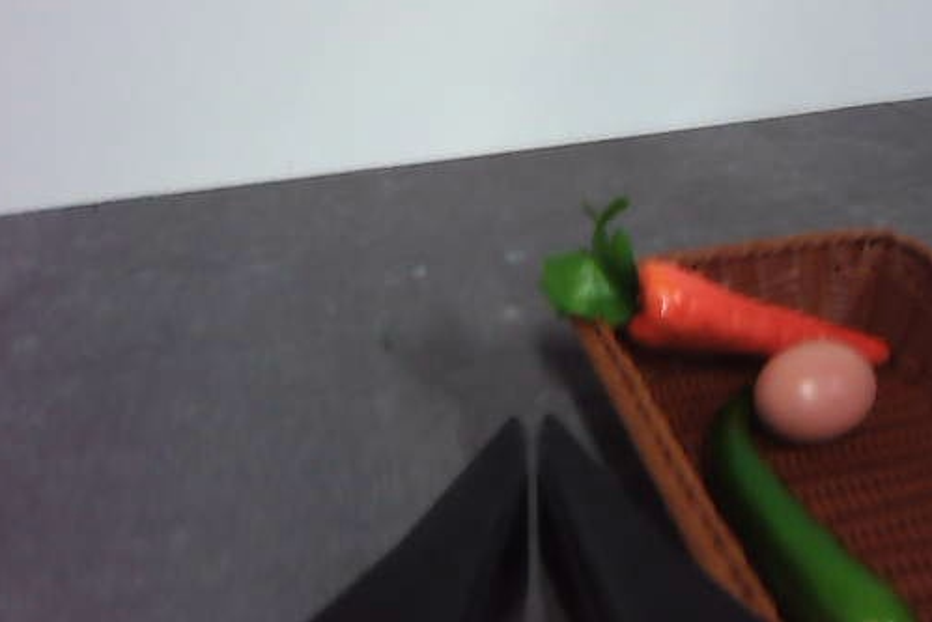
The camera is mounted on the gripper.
If arms enter from the left and right edges of the photo and the nearer arm always does the grasp, should the left arm take the pinkish egg-like ball located at (815, 389)? No
Would a gripper moving from the red-orange carrot located at (688, 311) to the green pepper located at (841, 607) need to go rightward in the frame? Yes
Say someone nudges the pinkish egg-like ball located at (815, 389) straight away from the middle of the picture. Would it slide right or left? Right
Project the centers of the green pepper located at (841, 607) and the red-orange carrot located at (688, 311) onto the image's horizontal axis. Which end of the resulting interval, right or left, comes from the red-orange carrot located at (688, 311)? Left
If someone said the green pepper located at (841, 607) is farther from the camera than the red-orange carrot located at (688, 311), would they be wrong or right? Wrong
